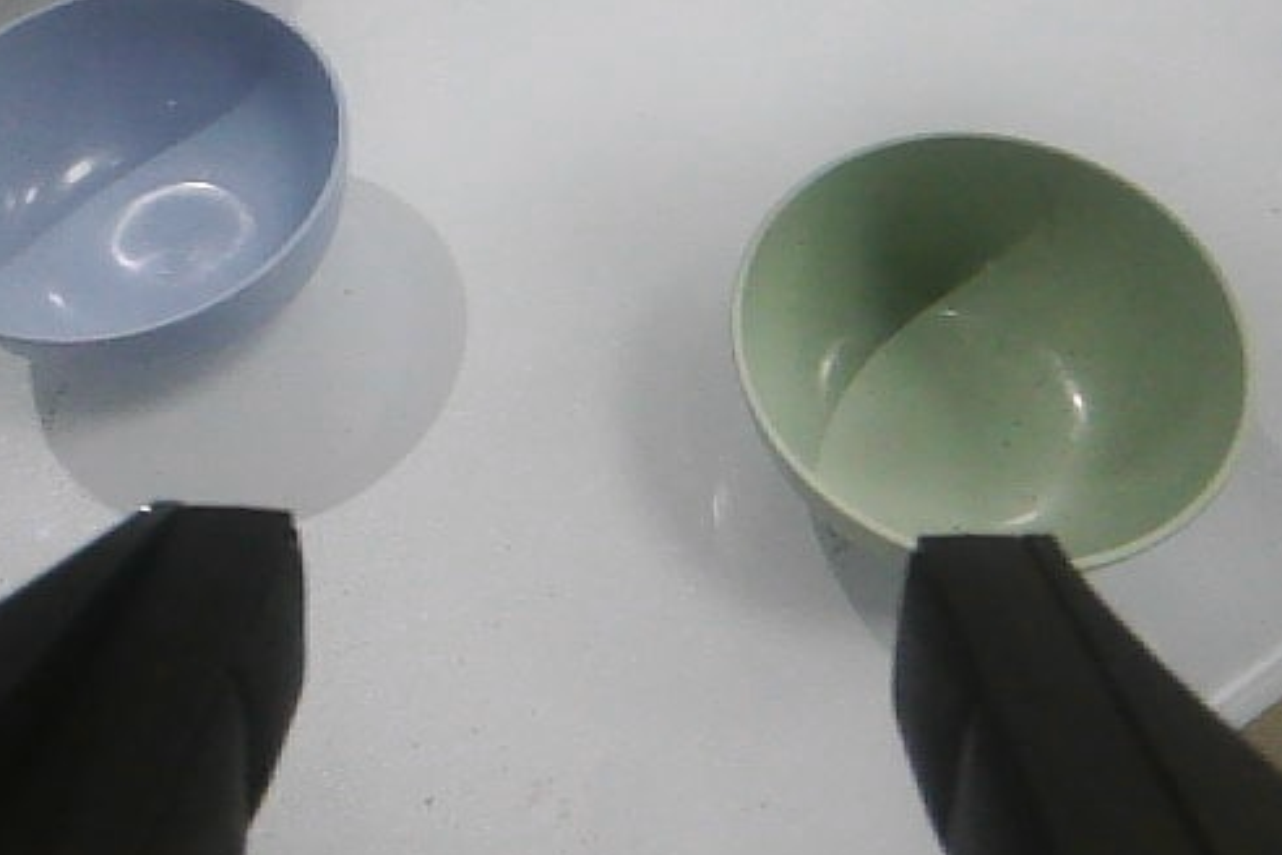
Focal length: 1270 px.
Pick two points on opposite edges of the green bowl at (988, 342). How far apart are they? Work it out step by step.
Physical size ≈ 13.0 cm
Edge pixels: (732, 321), (1243, 371)
Size in the image = sqrt((1243 - 732)^2 + (371 - 321)^2) = 513 px
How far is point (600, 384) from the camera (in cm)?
39.5
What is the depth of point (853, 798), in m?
0.330
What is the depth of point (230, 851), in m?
0.094
